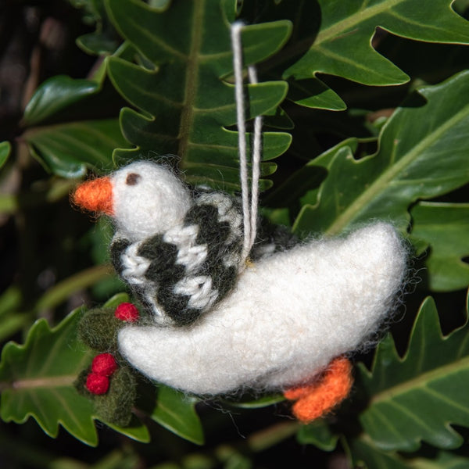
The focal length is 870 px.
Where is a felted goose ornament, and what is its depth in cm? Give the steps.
Pixel: (245, 304)
Edges: (73, 198), (362, 341)
Size in pixels = √((362 - 73)² + (341 - 198)²) = 322 px
Physical size ≈ 10.1 cm
Distance from the camera = focal length × physical size / size in pixels = 870 × 10.1 / 322 = 27.3 cm
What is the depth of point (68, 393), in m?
0.323
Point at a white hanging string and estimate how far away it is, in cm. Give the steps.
Pixel: (243, 150)
Edges: (238, 21), (243, 267)
Size in pixels = √((243 - 238)² + (267 - 21)²) = 246 px
Physical size ≈ 7.5 cm
Distance from the camera = focal length × physical size / size in pixels = 870 × 7.5 / 246 = 26.5 cm
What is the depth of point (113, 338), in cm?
28.0
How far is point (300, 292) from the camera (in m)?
0.273
